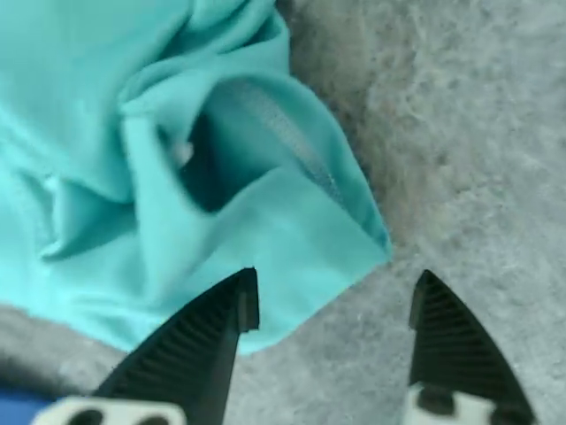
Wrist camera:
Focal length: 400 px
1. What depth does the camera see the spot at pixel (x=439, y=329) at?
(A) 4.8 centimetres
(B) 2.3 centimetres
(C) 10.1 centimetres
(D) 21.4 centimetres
(C) 10.1 centimetres
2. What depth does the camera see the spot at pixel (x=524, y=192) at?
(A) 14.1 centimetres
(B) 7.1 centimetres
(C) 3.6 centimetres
(A) 14.1 centimetres
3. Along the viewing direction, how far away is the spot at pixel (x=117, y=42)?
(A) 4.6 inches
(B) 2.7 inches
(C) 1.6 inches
(A) 4.6 inches
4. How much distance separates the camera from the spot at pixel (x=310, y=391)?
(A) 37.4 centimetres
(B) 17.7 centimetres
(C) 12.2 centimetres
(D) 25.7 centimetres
(B) 17.7 centimetres
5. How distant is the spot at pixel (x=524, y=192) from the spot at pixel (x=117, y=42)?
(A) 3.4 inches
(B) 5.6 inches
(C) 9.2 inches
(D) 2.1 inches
(B) 5.6 inches
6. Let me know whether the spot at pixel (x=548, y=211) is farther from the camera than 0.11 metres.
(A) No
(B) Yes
(B) Yes
